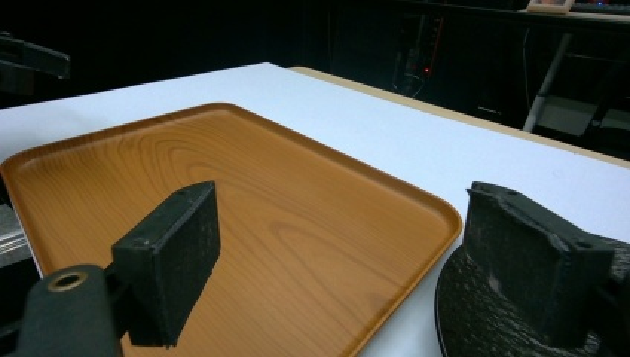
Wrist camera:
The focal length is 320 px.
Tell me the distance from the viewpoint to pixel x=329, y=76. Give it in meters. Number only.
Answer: 0.723
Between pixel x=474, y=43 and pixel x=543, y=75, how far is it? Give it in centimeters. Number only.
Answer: 38.0
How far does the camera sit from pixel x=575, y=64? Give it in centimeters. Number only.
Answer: 137.8
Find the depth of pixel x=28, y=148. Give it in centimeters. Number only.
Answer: 37.0
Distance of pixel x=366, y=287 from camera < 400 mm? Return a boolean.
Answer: true
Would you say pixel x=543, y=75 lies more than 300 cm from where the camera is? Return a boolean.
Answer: false
